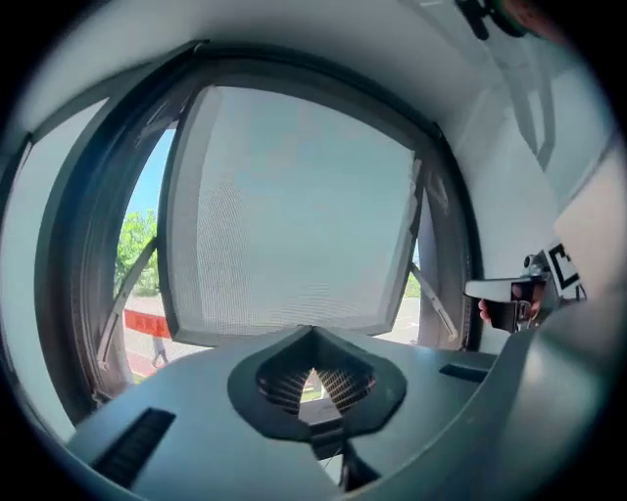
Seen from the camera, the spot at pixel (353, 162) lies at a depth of four hundred twelve millimetres.
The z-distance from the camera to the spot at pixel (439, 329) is three hundred seventy-nine millimetres.
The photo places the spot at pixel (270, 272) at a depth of four hundred millimetres.
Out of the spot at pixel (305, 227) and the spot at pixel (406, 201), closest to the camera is the spot at pixel (305, 227).
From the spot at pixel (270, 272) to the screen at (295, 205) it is one hundred ninety-six millimetres.
